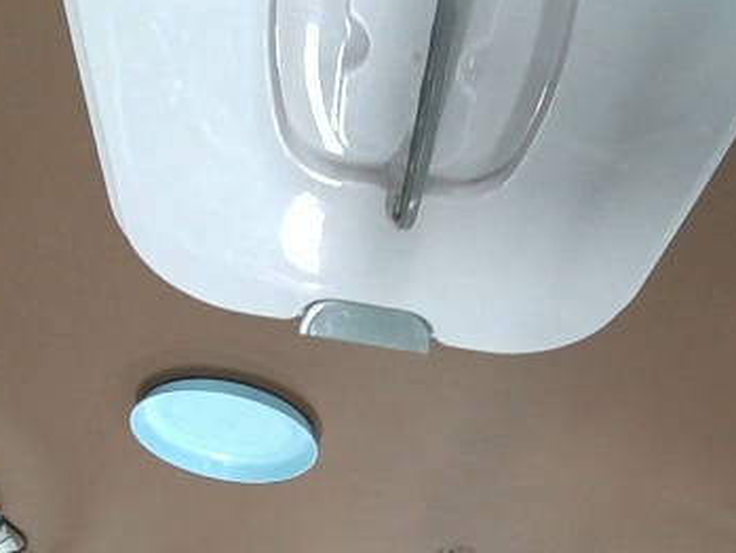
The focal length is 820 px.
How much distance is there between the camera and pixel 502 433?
766mm

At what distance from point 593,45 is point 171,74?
0.482ft

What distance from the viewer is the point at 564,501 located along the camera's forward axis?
86.5 centimetres

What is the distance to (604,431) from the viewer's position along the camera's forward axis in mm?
741

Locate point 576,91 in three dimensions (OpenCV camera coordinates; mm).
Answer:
(72, -63, 285)

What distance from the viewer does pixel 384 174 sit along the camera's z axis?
323mm

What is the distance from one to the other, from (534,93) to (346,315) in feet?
0.495

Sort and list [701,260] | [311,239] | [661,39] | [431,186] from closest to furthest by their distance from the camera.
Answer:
1. [661,39]
2. [431,186]
3. [311,239]
4. [701,260]

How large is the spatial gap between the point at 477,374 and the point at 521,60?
44.8 centimetres

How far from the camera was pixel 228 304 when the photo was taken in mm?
402

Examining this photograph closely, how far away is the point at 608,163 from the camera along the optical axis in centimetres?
30.7

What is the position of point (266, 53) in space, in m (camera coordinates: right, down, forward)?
(-0.034, -0.076, 0.291)

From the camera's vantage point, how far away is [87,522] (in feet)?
3.553

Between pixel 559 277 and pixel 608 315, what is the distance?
37mm

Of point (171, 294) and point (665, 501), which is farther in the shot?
point (665, 501)

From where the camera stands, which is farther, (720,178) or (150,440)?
(150,440)

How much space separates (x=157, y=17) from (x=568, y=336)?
22.8 cm

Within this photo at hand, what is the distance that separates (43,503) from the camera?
1.047 meters

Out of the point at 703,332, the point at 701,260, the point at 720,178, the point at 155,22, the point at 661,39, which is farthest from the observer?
the point at 703,332

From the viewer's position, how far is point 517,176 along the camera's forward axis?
1.039ft

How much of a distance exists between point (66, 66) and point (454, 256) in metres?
0.283

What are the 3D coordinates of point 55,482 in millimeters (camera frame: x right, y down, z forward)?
(-376, 249, 985)

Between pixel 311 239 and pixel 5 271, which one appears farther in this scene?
pixel 5 271
